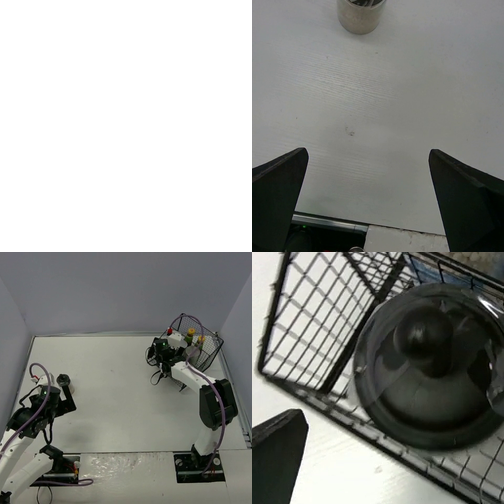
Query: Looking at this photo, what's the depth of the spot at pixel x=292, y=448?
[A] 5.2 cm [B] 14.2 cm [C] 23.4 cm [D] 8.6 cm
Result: [B]
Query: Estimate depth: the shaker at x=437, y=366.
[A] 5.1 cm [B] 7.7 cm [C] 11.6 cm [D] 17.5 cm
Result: [C]
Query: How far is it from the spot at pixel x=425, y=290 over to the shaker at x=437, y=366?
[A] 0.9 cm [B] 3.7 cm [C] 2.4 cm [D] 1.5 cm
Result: [B]
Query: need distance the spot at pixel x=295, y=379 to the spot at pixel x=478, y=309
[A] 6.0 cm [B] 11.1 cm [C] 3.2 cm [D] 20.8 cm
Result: [D]
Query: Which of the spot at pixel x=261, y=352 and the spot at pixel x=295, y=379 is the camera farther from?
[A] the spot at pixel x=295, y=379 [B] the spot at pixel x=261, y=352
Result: [A]
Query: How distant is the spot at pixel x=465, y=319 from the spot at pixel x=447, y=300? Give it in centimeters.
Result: 1.0 cm
